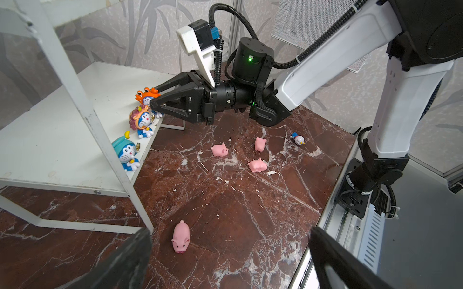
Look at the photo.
- Sweeping a ruler's edge bottom-to-top across the picture, which object does it meet first, the toy or the pig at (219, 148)?
- the toy
- Is it correct to say that the toy sits farther from the camera than the pig?
- no
